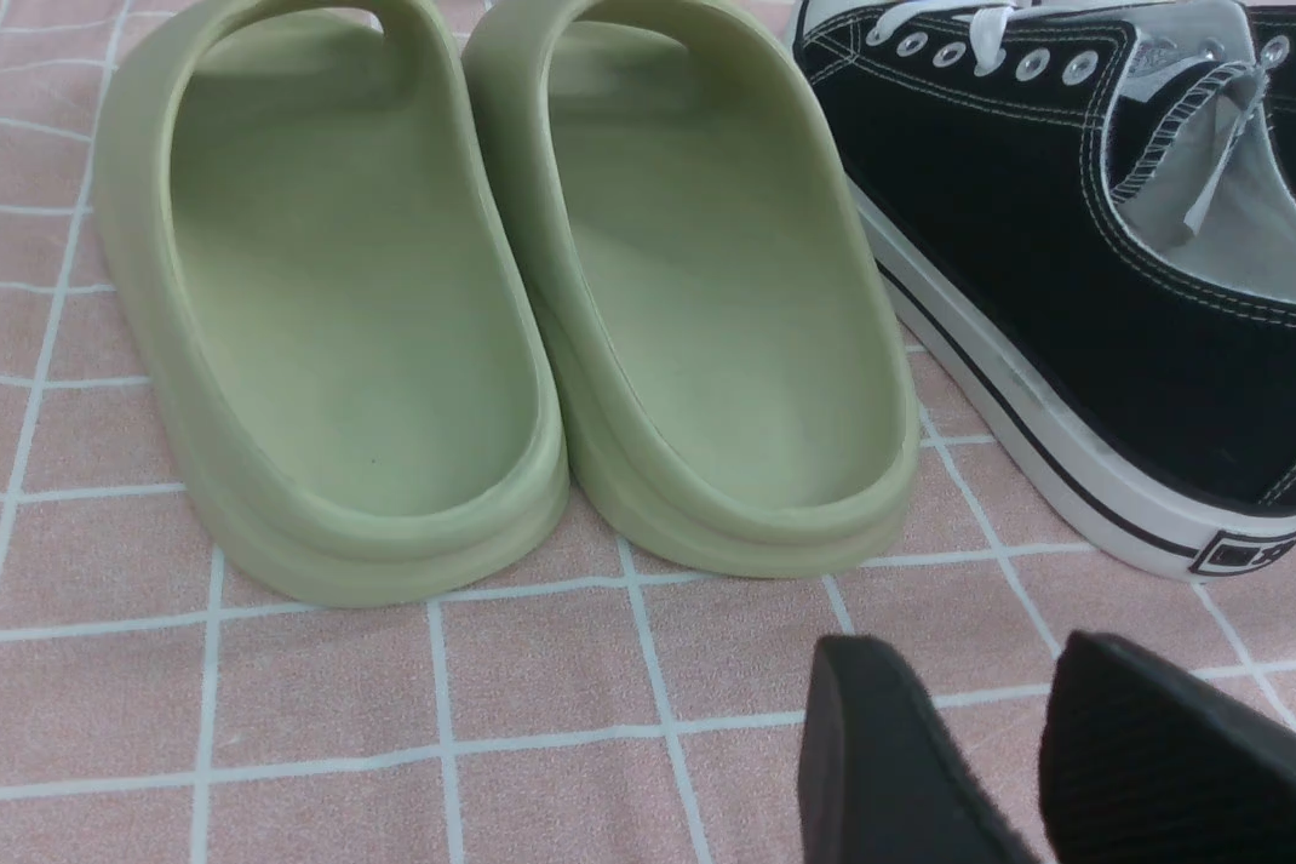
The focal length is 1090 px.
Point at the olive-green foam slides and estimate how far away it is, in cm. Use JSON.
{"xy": [353, 304], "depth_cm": 31.9}
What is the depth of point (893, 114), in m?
0.354
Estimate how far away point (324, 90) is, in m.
0.352
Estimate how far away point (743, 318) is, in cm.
33.6
